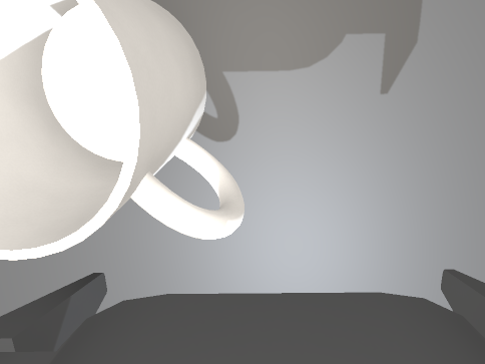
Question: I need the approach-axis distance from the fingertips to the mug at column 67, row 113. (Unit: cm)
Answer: approx. 8.7 cm

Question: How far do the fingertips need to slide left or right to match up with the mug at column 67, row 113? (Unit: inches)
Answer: left 4.0 in

